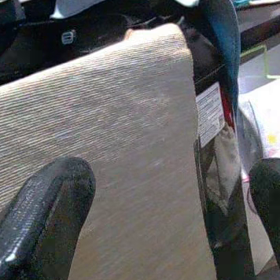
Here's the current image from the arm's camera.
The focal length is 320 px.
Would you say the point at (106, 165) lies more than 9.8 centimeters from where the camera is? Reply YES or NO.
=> YES
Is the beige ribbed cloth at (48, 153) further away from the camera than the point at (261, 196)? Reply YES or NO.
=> YES
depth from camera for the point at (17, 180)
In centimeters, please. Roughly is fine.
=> 18
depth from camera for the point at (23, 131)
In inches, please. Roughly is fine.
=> 7
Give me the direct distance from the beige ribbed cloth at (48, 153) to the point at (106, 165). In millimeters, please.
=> 44
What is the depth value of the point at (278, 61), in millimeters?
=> 845
